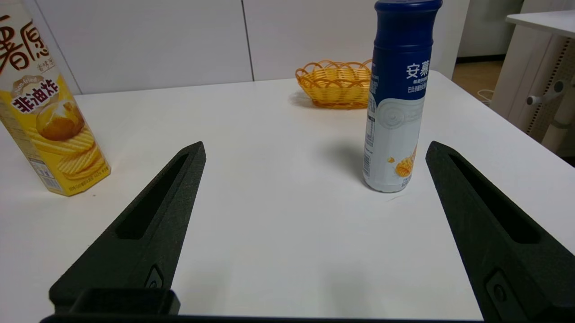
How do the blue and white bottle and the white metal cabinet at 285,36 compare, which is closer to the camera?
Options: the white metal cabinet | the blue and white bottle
the blue and white bottle
